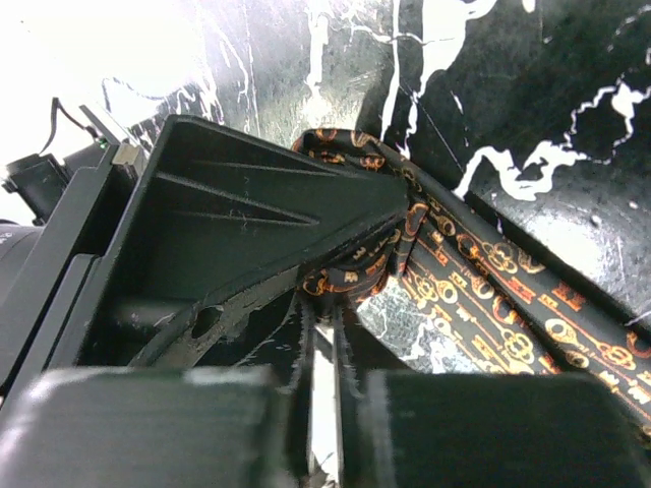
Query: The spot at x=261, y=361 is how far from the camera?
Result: 0.083 metres.
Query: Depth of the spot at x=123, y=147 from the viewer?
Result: I'd say 0.124 metres.
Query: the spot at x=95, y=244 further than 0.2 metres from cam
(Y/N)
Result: N
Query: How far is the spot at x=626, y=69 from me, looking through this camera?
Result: It's 0.076 metres away.
